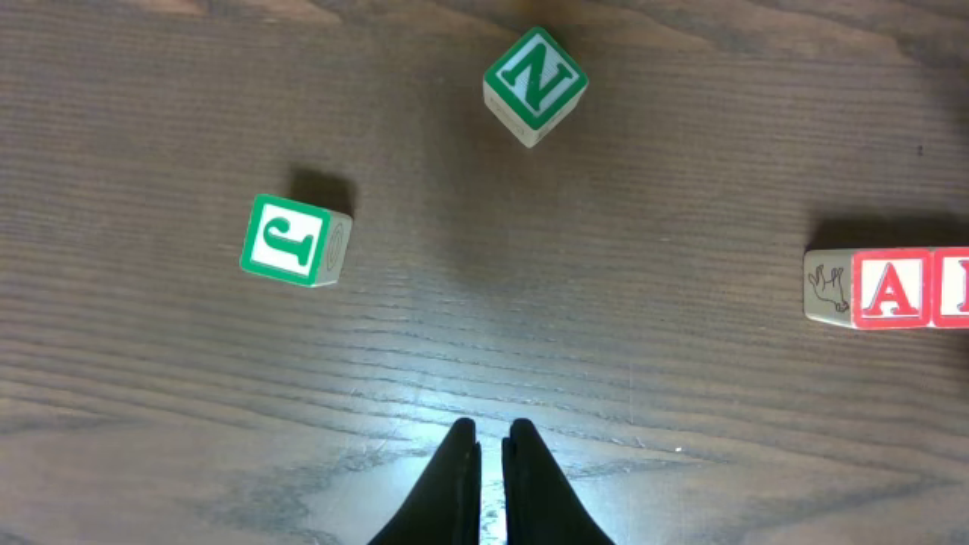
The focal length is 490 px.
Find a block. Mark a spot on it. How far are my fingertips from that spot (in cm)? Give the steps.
Where the fingertips would meet: at (483, 447), depth ~ 9.5 cm
Block: at (536, 82), depth ~ 18.2 cm
Forward = object depth - fingertip depth = 18.2 - 9.5 = 8.7 cm
Right of the fingertips ~ 1.9 cm
Down from the fingertips ~ -10.4 cm
Straight-line distance = sqrt(forward**2 + right**2 + down**2) = sqrt(8.7**2 + 1.9**2 + (-10.4)**2) = 13.7 cm
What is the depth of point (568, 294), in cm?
21.6
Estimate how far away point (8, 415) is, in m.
0.22
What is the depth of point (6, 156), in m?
0.21
